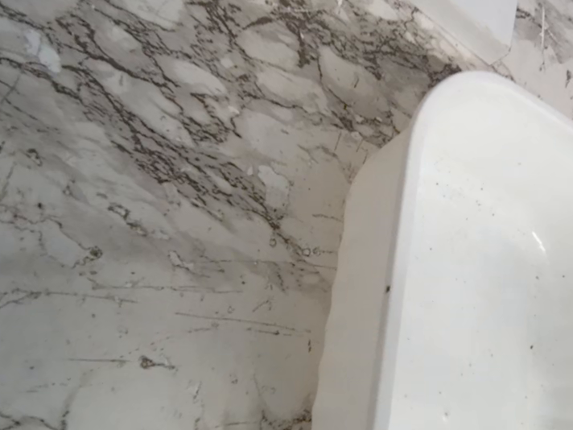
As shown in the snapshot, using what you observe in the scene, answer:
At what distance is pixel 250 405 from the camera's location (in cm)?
20.4

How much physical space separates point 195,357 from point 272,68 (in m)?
0.117

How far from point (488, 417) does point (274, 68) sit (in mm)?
185

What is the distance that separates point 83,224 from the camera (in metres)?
0.194

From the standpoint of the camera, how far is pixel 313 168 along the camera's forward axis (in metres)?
0.238

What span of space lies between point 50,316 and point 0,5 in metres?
0.097

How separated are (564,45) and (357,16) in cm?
17.2

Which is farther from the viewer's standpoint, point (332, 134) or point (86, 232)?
point (332, 134)

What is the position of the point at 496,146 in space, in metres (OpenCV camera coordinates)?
(0.098, -0.029, 0.241)

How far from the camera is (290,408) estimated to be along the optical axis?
0.688 ft

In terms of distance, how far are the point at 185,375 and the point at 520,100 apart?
0.536 ft

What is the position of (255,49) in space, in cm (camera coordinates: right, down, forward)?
(-1.0, -6.4, 23.9)

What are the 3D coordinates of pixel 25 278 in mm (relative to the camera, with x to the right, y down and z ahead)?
(-79, 19, 184)

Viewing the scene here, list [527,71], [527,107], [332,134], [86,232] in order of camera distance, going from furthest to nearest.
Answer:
[527,71] → [332,134] → [527,107] → [86,232]

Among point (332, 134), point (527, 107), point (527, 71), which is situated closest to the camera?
point (527, 107)

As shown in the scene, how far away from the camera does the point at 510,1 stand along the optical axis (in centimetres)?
30.3

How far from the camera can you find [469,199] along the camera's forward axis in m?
0.273

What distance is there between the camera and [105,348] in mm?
188

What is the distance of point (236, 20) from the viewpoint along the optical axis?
0.238m

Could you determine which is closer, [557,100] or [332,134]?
[332,134]

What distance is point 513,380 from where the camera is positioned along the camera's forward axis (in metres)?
0.264

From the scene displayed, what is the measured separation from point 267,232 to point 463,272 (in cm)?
10.7

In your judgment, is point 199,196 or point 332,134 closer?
point 199,196
